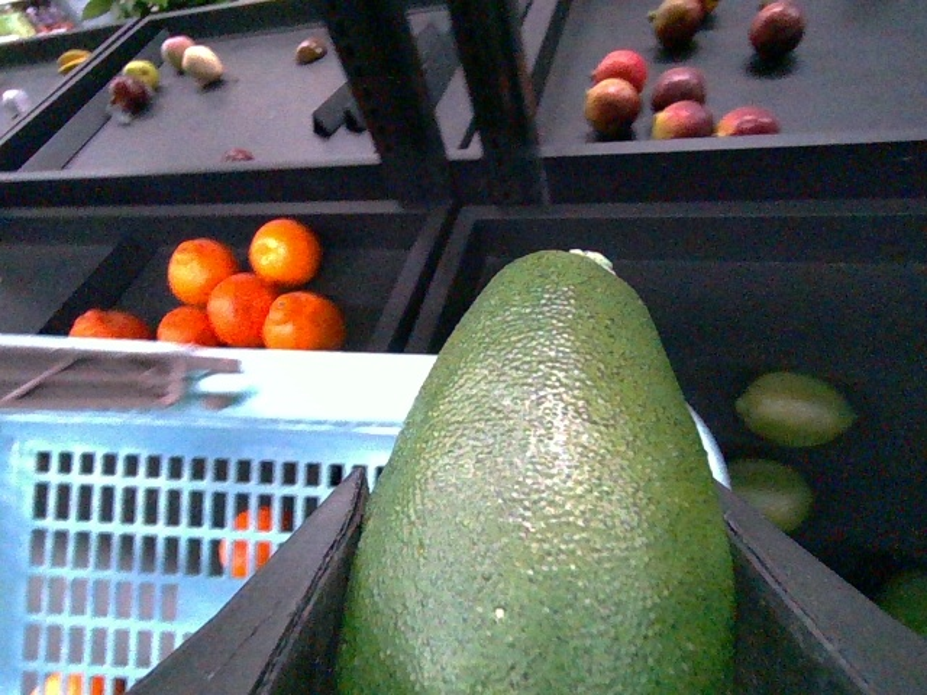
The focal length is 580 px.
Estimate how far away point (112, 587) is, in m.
0.341
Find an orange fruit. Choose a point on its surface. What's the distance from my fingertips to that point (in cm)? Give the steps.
Where the fingertips would meet: pixel (509, 483), depth ~ 10.0 cm
Orange fruit: pixel (200, 264), depth ~ 78.8 cm
Forward = object depth - fingertip depth = 78.8 - 10.0 = 68.8 cm
Right of the fingertips ~ -37.0 cm
Down from the fingertips ~ -14.6 cm
Distance = sqrt(forward**2 + right**2 + down**2) = sqrt(68.8**2 + (-37.0)**2 + (-14.6)**2) = 79.5 cm
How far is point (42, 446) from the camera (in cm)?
33.8
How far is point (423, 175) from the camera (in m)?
0.744
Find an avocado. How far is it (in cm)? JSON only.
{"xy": [545, 550], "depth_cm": 6.4}
